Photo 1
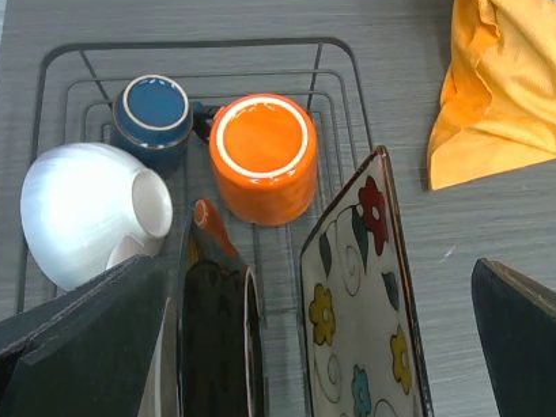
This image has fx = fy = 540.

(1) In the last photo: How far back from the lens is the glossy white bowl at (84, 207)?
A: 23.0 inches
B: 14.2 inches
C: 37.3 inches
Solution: B
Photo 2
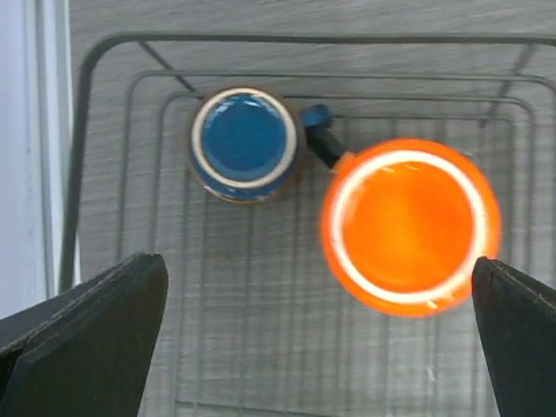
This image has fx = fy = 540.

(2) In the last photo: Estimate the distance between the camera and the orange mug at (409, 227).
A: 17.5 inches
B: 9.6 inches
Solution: B
